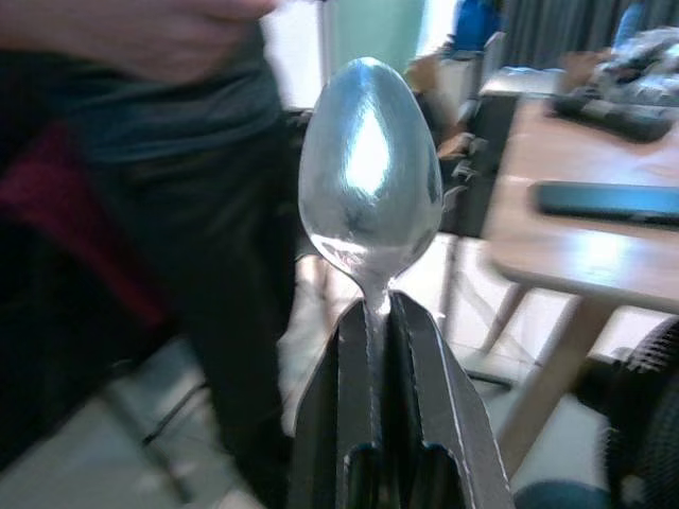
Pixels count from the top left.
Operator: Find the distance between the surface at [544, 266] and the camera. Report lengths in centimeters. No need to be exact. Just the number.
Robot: 40
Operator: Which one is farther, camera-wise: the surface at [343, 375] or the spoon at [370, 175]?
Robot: spoon at [370, 175]
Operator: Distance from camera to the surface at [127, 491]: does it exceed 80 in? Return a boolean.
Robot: False
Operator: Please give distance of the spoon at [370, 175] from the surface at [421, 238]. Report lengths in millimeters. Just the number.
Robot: 22
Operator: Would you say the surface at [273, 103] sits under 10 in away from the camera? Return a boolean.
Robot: False
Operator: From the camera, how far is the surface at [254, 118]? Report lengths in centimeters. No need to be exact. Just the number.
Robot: 56
